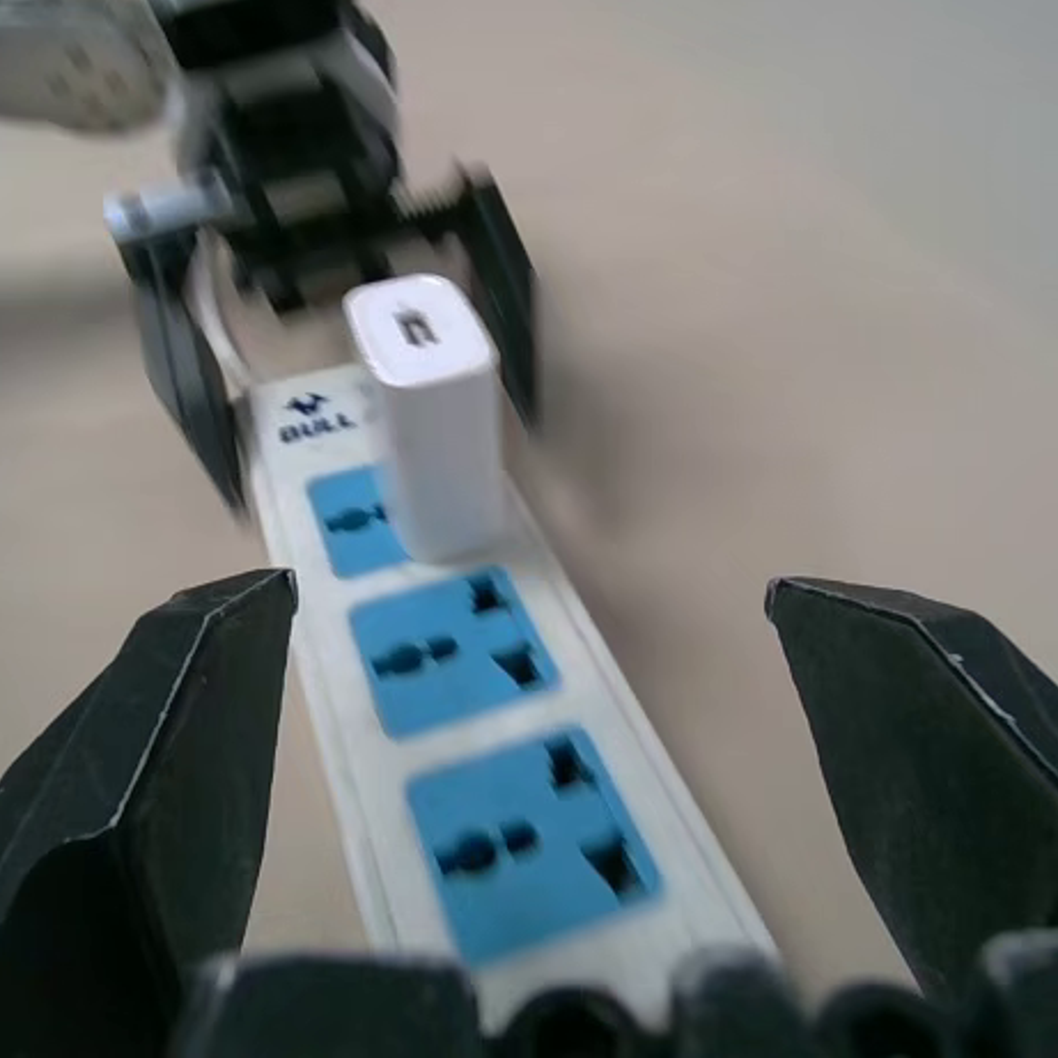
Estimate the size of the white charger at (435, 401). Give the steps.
Physical size: about 5.8 cm
Edges: (409, 276), (467, 552)
Size in pixels = sqrt((467 - 409)^2 + (552 - 276)^2) = 282 px
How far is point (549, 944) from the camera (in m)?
0.13
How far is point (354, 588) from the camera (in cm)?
18.4
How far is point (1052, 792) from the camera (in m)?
0.06
